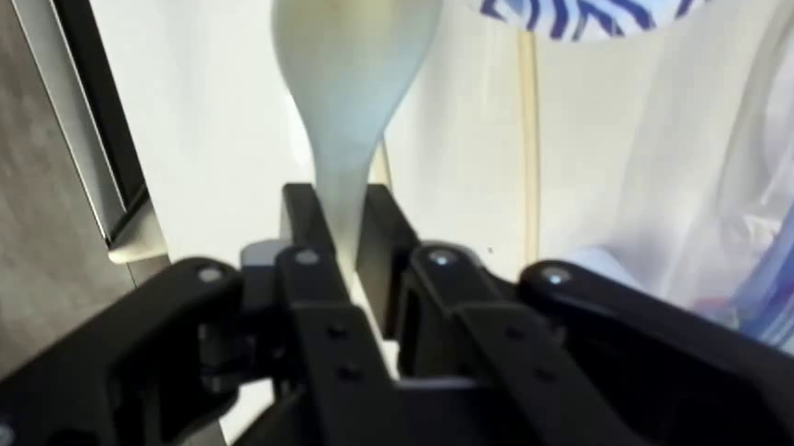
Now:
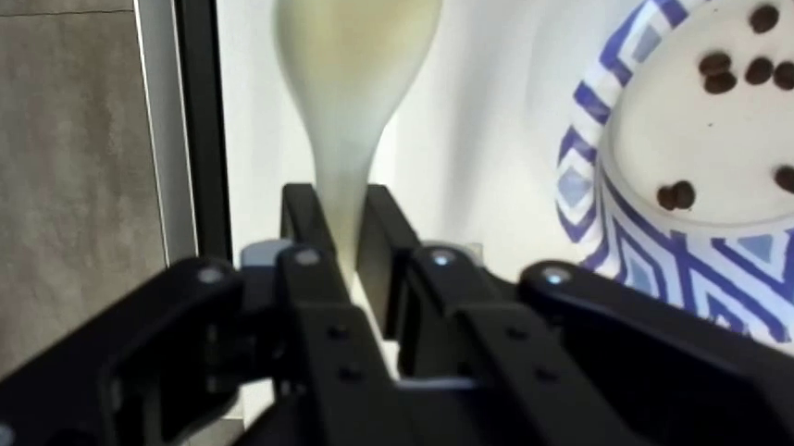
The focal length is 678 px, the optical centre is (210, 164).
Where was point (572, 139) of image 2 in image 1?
out of view
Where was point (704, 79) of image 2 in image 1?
out of view
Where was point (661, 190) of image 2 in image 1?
out of view
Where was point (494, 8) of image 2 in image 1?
out of view
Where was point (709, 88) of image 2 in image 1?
out of view
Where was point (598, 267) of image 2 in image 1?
out of view
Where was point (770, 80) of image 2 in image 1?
out of view
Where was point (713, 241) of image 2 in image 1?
out of view
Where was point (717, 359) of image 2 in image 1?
on the gripper
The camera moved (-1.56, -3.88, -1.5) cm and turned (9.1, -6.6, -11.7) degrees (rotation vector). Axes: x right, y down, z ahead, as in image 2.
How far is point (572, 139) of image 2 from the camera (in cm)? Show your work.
Same point in image 1: out of view, so can't triangulate
Depth: about 21.6 cm
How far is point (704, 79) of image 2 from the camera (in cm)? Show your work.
Same point in image 1: out of view, so can't triangulate
Depth: about 23.6 cm
